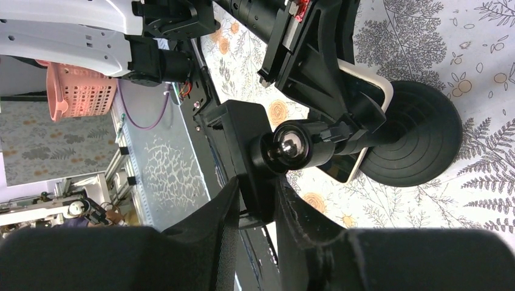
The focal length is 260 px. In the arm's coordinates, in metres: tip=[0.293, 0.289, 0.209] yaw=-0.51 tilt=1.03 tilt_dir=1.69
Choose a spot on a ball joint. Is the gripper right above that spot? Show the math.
Ball joint: at (288, 145)
Where the gripper would land: (380, 150)
Error right in the picture ≈ 0.025 m (measured in the arm's xy plane; from this camera angle, the point appears left of the landing spot)
Error up in the picture ≈ 0.022 m
Picture right, in the arm's axes = (cos(yaw), sin(yaw)) = (cos(-0.51), sin(-0.51)) = (0.873, -0.488)
Picture up, in the arm's axes = (-sin(yaw), cos(yaw)) = (0.488, 0.873)
Move = error right * picture right + error up * picture up = 0.025 * (0.873, -0.488) + 0.022 * (0.488, 0.873) = (0.033, 0.007) m
New position = tip + move = (0.293, 0.289) + (0.033, 0.007) = (0.326, 0.296) m
Length of the move = sqrt(0.033^2 + 0.007^2) = 0.034 m
Lined up (within 0.02 m)? 0.034 >= 0.02, so no
